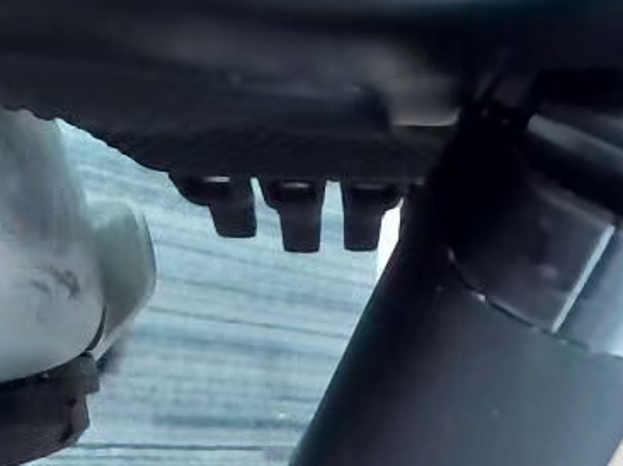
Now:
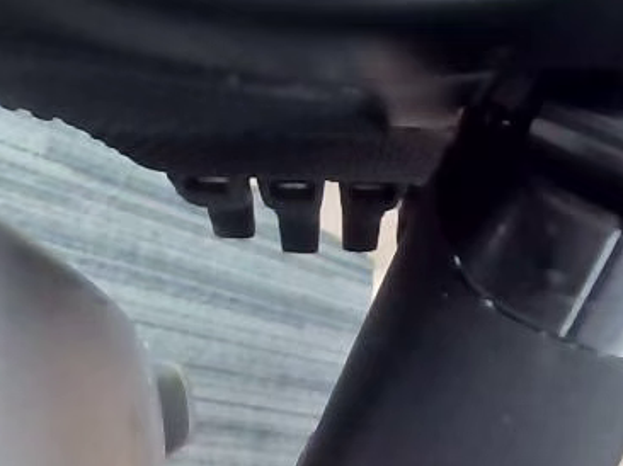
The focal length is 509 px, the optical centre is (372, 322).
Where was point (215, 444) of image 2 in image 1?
[224, 363]
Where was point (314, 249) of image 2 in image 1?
on the gripper
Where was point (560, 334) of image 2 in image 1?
moved
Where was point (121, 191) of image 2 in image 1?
hidden
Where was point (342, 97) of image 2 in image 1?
on the gripper
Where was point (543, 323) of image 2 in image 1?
moved
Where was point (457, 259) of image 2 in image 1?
on the gripper
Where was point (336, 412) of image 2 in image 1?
on the gripper
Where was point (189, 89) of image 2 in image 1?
on the gripper
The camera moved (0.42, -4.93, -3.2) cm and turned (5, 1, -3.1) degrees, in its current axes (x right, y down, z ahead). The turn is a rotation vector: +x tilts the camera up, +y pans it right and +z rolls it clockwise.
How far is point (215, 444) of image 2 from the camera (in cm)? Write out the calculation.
In image 1: (224, 363)
Lens distortion: small
With the camera's turn undone = (224, 363) rotated by (-5, -1, 3.1) degrees = (209, 400)
Disparity in y = 400 − 444 = -44 px
Pixels from centre = 400 − 322 = 78 px
Depth = (focal length × move down − pixels from centre × move ahead) ÷ disparity = (509 × (-4.93) − 78 × (-3.2)) ÷ (-44) = (-2509.37 − (-249.6)) ÷ (-44) = -2259.77 ÷ (-44) = 51.4 cm
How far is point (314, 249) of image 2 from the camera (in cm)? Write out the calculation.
In image 1: it moves with the camera, so can't triangulate
Depth by eye ≈ 18.6 cm
